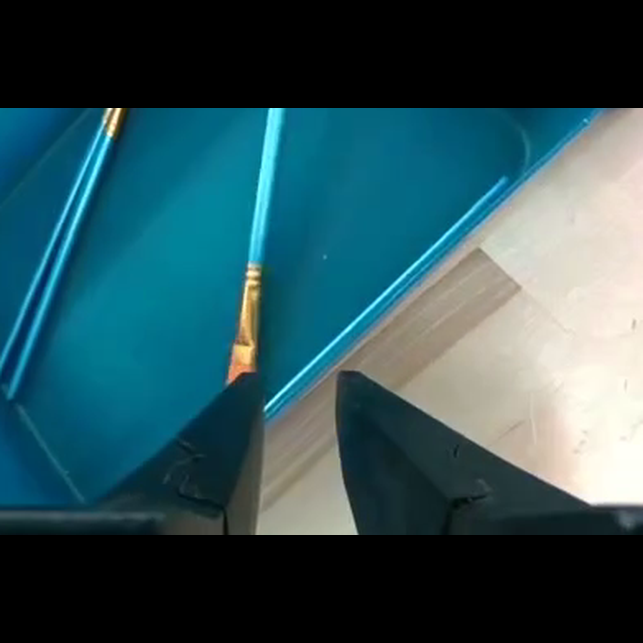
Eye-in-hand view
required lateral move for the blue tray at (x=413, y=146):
Right
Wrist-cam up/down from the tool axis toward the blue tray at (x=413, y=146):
Up
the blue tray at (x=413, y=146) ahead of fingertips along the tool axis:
0.125m
